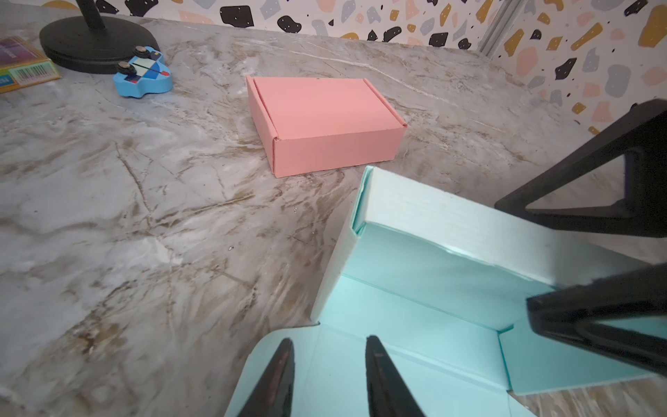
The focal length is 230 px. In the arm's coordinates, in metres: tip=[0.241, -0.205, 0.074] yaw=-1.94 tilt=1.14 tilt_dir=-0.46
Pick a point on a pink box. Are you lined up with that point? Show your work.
Pink box: at (327, 123)
Where the gripper would land if it went straight down: (305, 377)
Offset right in the picture ≈ 0.006 m
Offset up in the picture ≈ 0.195 m
Picture right, in the arm's axes = (cos(yaw), sin(yaw)) = (cos(-1.94), sin(-1.94)) = (-0.361, -0.933)
Picture up, in the arm's axes = (-sin(yaw), cos(yaw)) = (0.933, -0.361)
Move = offset right * picture right + offset up * picture up = 0.006 * (-0.361, -0.933) + 0.195 * (0.933, -0.361) = (0.180, -0.076) m
Target = tip + move = (0.241, -0.205) + (0.180, -0.076) = (0.421, -0.281) m
Distance to move = sqrt(0.180^2 + (-0.076)^2) = 0.195 m
Lined up (within 0.02 m)? 0.195 >= 0.02, so no
